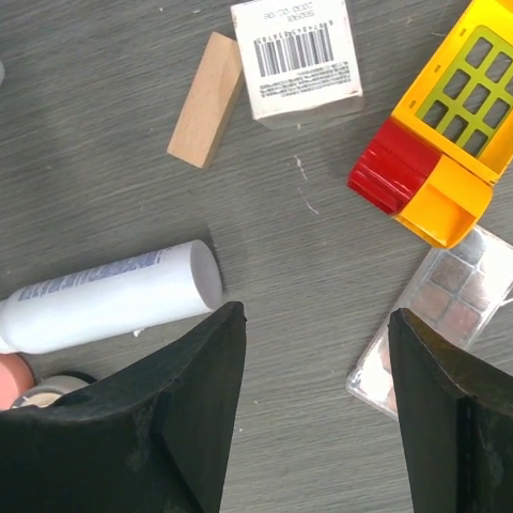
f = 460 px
If the tan wooden block at <207, 100> drifted to the left in the image and the red-and-yellow block at <470, 118> didn't move, would the two get closer horizontally?
[A] yes [B] no
B
To make more packing room between the gripper and the tan wooden block at <207, 100>, which direction should the tan wooden block at <207, 100> be pushed, as seen from the camera, right or left?
[A] right [B] left
B
Should a person facing the camera turn left to look at the red-and-yellow block at <470, 118>?
[A] no [B] yes
B
